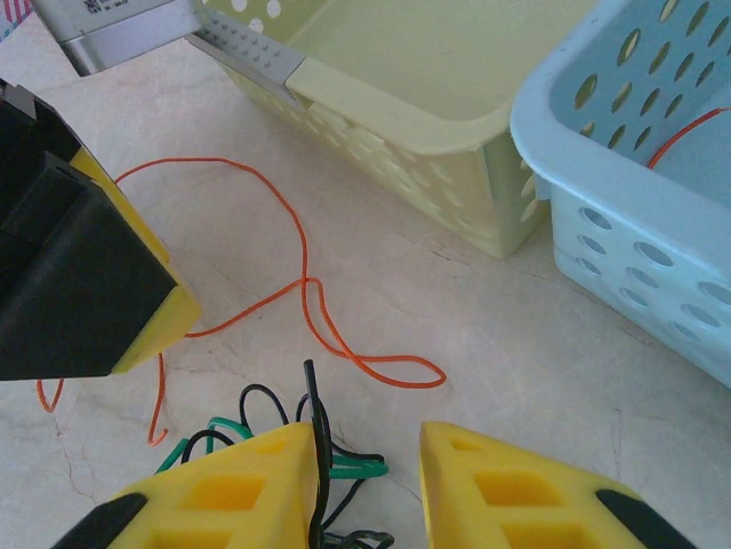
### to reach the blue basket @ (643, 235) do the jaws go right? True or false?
true

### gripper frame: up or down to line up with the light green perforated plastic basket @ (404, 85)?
up

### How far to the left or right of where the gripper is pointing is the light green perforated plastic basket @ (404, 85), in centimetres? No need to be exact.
right by 2 cm

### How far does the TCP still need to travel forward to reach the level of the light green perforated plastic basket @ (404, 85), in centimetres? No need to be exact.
~17 cm

